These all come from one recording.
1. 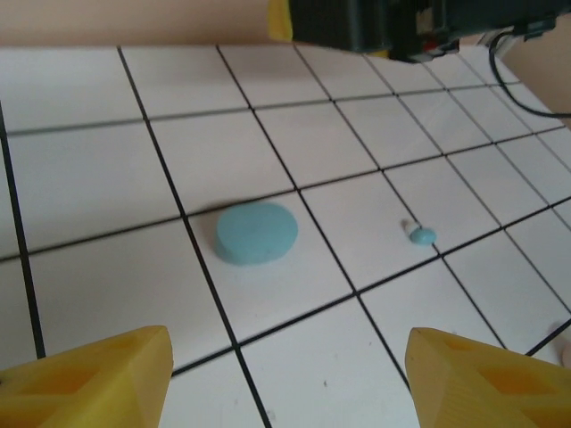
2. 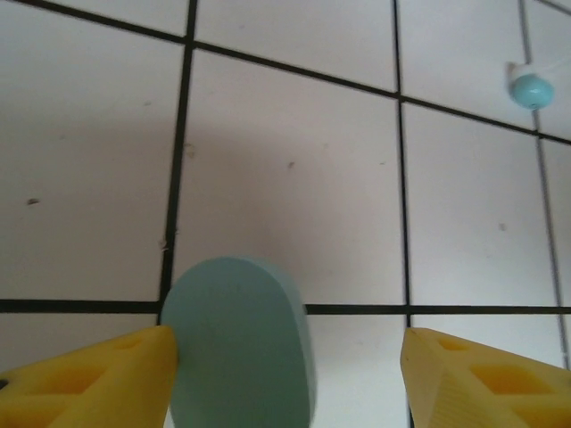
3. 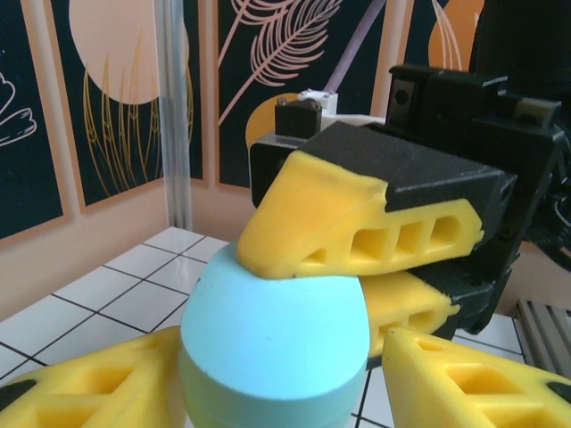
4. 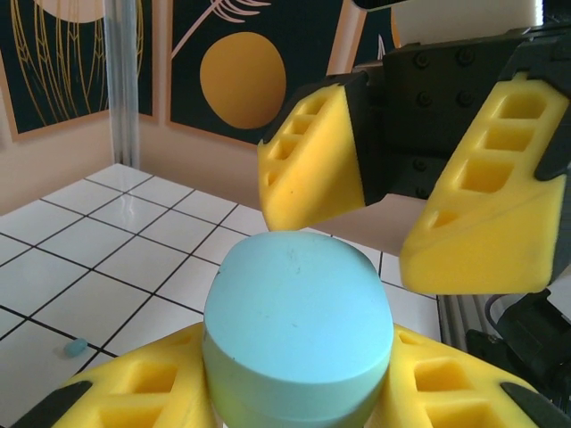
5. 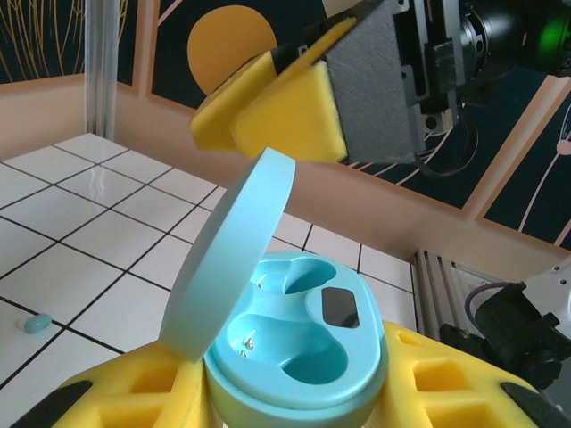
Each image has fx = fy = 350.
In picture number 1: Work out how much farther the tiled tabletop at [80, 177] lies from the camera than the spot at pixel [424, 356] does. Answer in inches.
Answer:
6.7
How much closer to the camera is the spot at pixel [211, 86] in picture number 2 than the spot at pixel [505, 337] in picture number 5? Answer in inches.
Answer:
9.5
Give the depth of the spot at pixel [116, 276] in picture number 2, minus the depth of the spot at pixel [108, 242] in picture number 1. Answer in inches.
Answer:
-4.7
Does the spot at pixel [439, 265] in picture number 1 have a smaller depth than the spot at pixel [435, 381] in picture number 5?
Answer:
No.
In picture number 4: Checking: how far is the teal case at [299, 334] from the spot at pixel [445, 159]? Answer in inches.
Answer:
4.6
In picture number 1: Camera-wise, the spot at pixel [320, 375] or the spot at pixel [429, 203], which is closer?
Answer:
spot at pixel [320, 375]
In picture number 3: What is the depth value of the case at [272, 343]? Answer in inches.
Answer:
2.7
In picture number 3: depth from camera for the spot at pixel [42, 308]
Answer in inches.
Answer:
20.8
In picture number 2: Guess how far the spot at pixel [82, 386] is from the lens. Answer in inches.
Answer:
2.7
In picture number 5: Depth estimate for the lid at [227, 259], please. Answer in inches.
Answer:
2.4
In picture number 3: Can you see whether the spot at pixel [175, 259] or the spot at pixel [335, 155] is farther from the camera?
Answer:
spot at pixel [175, 259]
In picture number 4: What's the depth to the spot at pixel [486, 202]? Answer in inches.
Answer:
3.2
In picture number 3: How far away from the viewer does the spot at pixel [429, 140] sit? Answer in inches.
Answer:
5.1
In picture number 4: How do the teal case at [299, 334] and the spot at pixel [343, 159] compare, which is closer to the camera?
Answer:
teal case at [299, 334]
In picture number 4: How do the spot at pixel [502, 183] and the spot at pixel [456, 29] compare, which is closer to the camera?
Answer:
spot at pixel [502, 183]
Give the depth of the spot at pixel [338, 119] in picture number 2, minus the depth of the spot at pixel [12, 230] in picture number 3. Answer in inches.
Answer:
-13.7
